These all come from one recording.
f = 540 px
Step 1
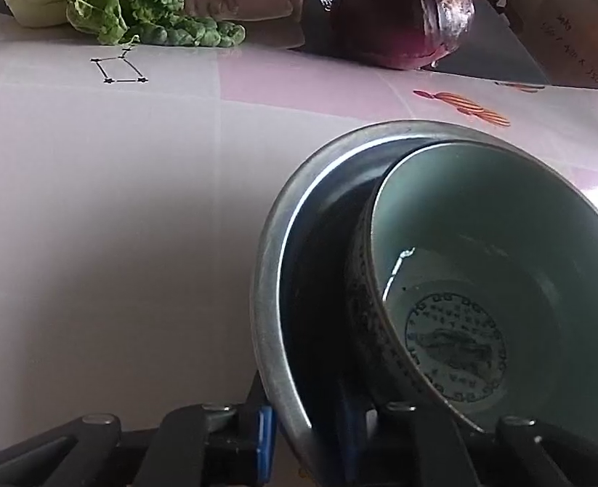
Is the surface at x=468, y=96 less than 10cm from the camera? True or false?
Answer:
false
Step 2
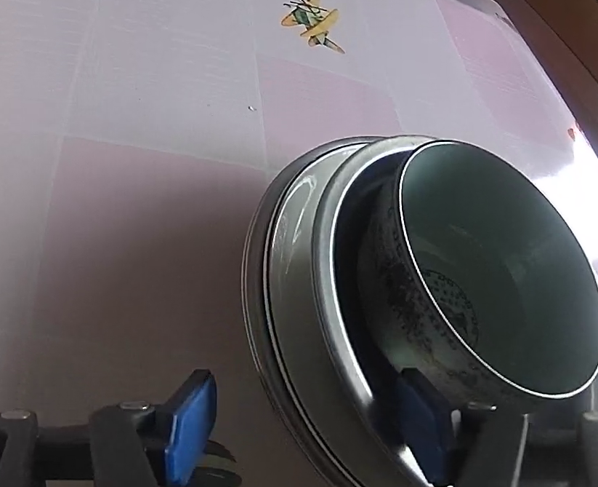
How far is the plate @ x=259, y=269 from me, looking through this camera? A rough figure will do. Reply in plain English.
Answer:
I'd say 16cm.
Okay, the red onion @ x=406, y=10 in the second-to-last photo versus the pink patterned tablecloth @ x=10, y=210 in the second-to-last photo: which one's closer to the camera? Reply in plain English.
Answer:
That would be the pink patterned tablecloth.
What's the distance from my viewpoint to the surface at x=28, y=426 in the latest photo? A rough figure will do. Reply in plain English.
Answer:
About 8cm.
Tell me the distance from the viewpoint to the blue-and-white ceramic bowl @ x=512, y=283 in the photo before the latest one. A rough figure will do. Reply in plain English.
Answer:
It's roughly 20cm from the lens.
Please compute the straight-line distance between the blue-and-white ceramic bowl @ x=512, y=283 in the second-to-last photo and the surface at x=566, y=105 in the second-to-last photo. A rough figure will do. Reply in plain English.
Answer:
Best guess: 26cm.
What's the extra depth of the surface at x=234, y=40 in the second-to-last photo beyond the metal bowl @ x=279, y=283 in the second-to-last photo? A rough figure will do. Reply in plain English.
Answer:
Something like 18cm.
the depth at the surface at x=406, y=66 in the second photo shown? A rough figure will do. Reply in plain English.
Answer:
40cm.
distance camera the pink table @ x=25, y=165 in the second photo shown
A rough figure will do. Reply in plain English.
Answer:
I'd estimate 21cm.
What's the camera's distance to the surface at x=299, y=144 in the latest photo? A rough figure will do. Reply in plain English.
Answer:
It's about 30cm away.
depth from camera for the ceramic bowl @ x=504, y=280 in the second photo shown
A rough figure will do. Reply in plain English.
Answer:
It's roughly 22cm from the lens.
